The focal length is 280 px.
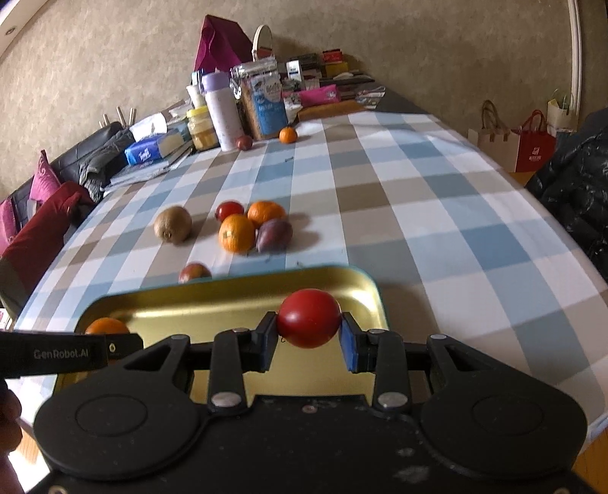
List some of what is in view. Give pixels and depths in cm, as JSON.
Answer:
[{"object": "tomato", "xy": [309, 315], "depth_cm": 12.5}]

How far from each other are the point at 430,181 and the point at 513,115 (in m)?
1.926

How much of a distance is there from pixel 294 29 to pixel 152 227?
1.497 m

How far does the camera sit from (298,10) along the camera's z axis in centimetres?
118.2

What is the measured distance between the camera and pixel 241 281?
23.7cm

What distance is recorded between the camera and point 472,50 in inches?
49.09

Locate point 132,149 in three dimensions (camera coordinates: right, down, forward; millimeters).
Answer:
(-510, -286, 657)

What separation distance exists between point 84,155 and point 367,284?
219.9 cm

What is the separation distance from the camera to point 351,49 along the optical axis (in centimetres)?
133.9

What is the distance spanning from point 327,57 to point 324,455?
1692mm

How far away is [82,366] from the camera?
9.6 centimetres

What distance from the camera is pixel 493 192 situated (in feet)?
1.041

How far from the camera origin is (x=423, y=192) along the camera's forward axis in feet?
1.128

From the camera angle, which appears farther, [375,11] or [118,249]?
[375,11]

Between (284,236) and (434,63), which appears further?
(434,63)

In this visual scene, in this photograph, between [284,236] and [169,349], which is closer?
[169,349]

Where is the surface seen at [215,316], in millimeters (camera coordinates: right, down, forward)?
(-89, 62, 248)

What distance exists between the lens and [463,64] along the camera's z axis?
4.329ft
